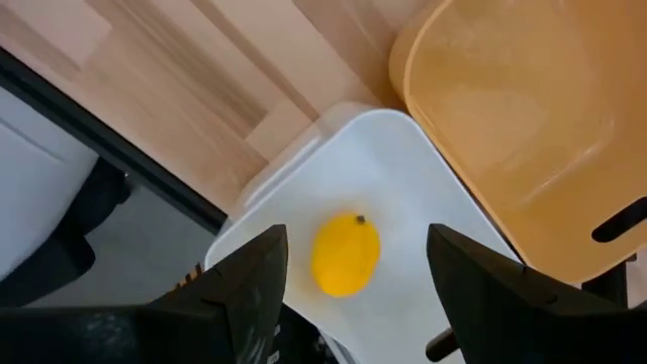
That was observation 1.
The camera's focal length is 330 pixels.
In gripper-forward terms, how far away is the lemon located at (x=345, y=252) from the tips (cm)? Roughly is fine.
11 cm
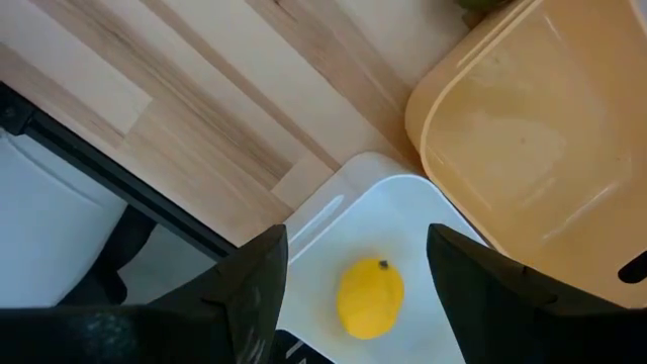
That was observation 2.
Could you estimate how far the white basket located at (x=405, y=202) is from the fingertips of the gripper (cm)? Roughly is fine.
16 cm
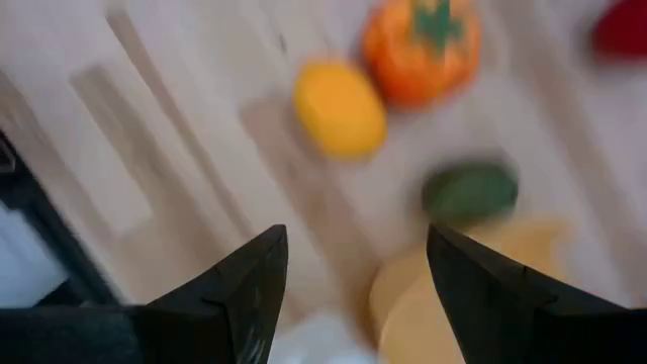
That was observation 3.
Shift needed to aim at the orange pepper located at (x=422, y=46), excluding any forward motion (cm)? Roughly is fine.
5 cm to the right; 6 cm up
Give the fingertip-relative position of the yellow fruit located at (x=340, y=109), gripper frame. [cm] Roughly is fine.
0 cm to the left; 3 cm up; 11 cm forward
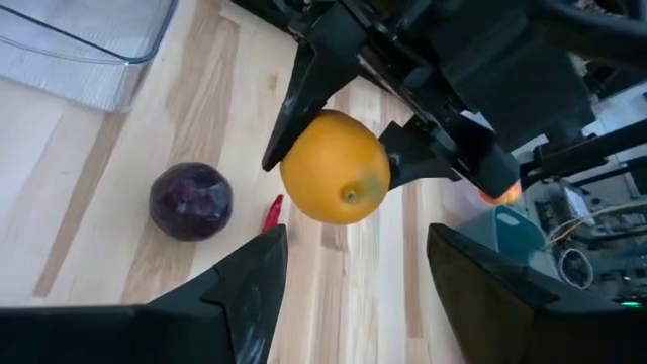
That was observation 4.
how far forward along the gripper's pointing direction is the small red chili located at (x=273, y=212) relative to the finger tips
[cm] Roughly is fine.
22 cm
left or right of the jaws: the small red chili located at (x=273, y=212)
left
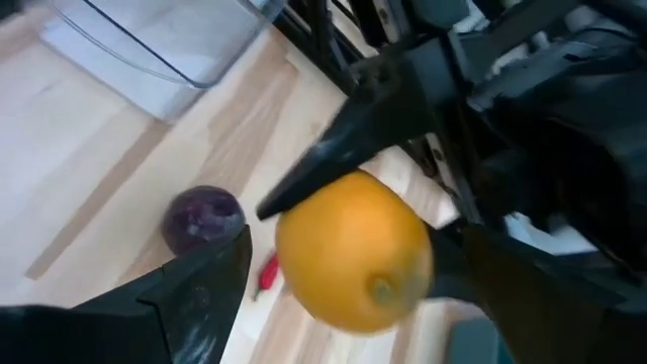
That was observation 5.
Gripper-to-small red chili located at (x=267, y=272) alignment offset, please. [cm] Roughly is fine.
7 cm to the left; 14 cm down
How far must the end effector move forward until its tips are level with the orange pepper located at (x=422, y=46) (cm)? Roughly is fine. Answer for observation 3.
12 cm
